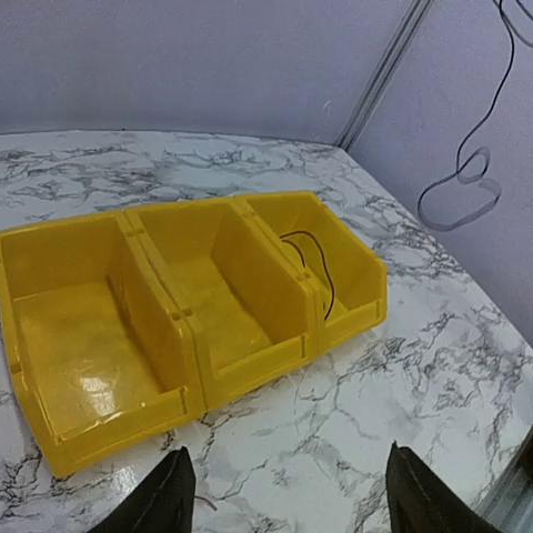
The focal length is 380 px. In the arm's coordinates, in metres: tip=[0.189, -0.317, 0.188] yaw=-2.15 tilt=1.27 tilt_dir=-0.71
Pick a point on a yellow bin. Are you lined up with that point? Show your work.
Yellow bin: pixel (91, 428)
Spot straight below the gripper: (182, 531)
Offset right in the image ≈ -0.072 m
Offset up in the image ≈ 0.048 m
Image right, in the arm's axes = (cos(yaw), sin(yaw)) = (cos(-2.15), sin(-2.15)) = (-0.547, -0.837)
Image up, in the arm's axes = (-sin(yaw), cos(yaw)) = (0.837, -0.547)
Move = offset right × image right + offset up × image up = -0.072 × (-0.547, -0.837) + 0.048 × (0.837, -0.547) = (0.080, 0.034) m
New position = tip + move = (0.189, -0.317) + (0.080, 0.034) = (0.269, -0.283) m
Distance to move = √(0.080² + 0.034²) = 0.087 m
Lined up (within 0.02 m)? 0.087 ≥ 0.02, so no
